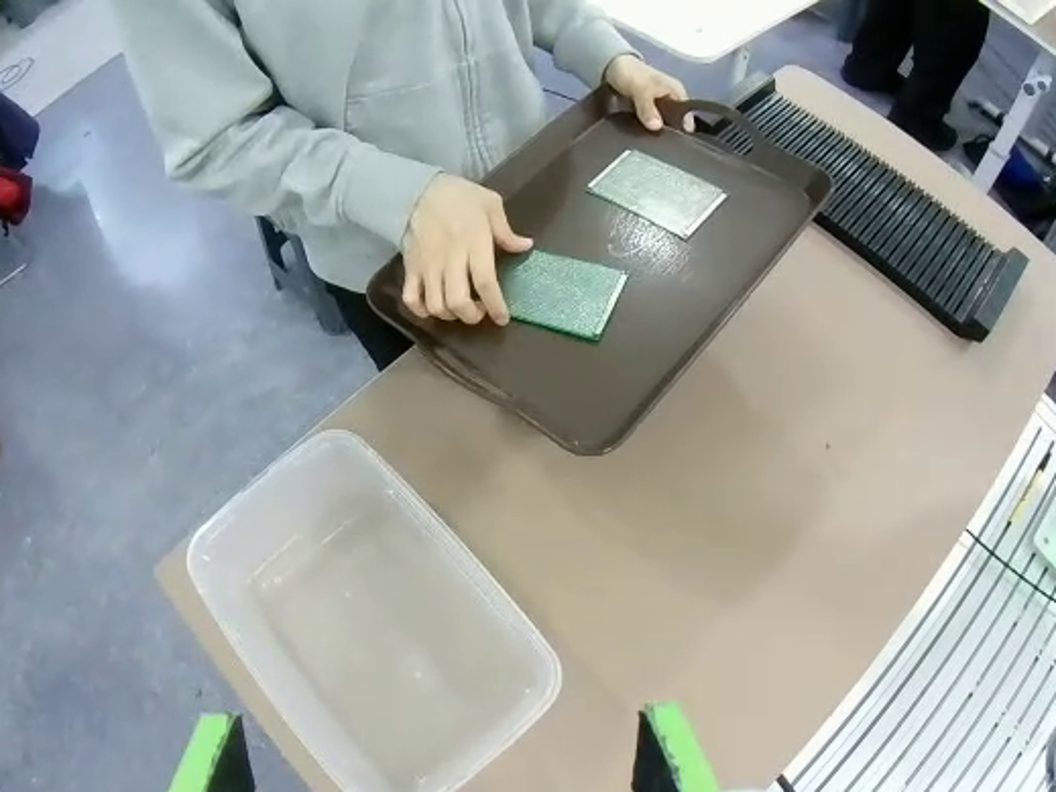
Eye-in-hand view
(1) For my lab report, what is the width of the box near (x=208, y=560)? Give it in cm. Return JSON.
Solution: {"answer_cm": 21.5}
